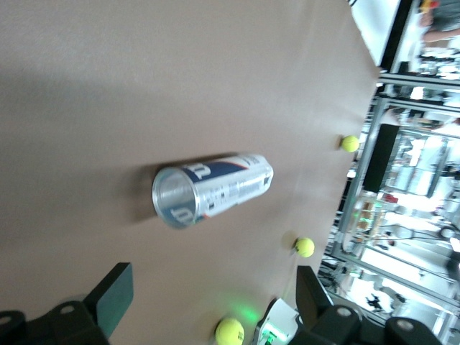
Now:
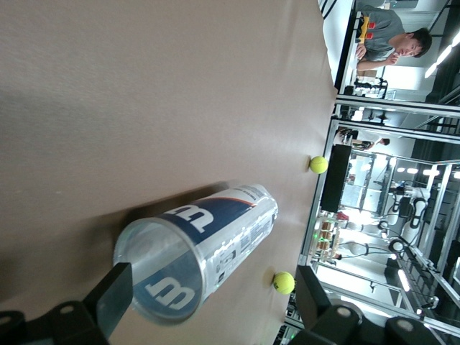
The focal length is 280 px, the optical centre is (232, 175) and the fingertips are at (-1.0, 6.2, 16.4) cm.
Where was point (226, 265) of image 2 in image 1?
[216, 201]
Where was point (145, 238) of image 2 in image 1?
[170, 181]
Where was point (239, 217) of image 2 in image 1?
[231, 174]
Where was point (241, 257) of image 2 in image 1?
[230, 199]
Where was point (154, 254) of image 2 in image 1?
[177, 191]
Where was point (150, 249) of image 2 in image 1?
[175, 188]
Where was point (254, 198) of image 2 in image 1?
[250, 163]
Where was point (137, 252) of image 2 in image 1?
[167, 188]
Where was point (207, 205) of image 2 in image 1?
[210, 164]
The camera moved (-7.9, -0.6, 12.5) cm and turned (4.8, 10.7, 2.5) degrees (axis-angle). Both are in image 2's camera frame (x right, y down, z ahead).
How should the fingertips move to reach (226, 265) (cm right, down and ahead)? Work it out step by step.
Match in image 1: (216, 201)
Lens distortion: small
Corrected for the turn = (216, 201) rotated by (-4.8, -10.7, -2.5) degrees = (164, 228)
Disparity in x = 164 - 226 = -62 px
Pixels from centre = 164 - 232 = -68 px
Depth = (focal length * move right - pixels from centre * move ahead) / disparity = (280 * (-7.9) - (-68) * 12.5) / (-62) = (-2212 - (-850)) / (-62) = -1362 / (-62) = 22.0 cm
Right of the camera = (x - centre x) * depth / focal length = (226 - 232) * 22.0 / 280 = -0.5 cm
Down from the camera = (y - centre y) * depth / focal length = (265 - 175) * 22.0 / 280 = 7.1 cm
Offset = (right, down, depth) - fingertips = (-0.5, 7.1, 22.0) - (-1.0, 6.2, 16.4) = (0.5, 0.9, 5.6) cm
Between the fingers? no
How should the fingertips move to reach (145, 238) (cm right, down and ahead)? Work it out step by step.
Match in image 1: (170, 181)
Lens distortion: small
Corrected for the turn = (170, 181) rotated by (-4.8, -10.7, -2.5) degrees = (112, 210)
Disparity in x = 112 - 145 = -33 px
Pixels from centre = 112 - 232 = -120 px
Depth = (focal length * move right - pixels from centre * move ahead) / disparity = (280 * (-7.9) - (-120) * 12.5) / (-33) = (-2212 - (-1500)) / (-33) = -712 / (-33) = 21.6 cm
Right of the camera = (x - centre x) * depth / focal length = (145 - 232) * 21.6 / 280 = -6.7 cm
Down from the camera = (y - centre y) * depth / focal length = (238 - 175) * 21.6 / 280 = 4.9 cm
Offset = (right, down, depth) - fingertips = (-6.7, 4.9, 21.6) - (-1.0, 6.2, 16.4) = (-5.7, -1.3, 5.2) cm
Between the fingers? no
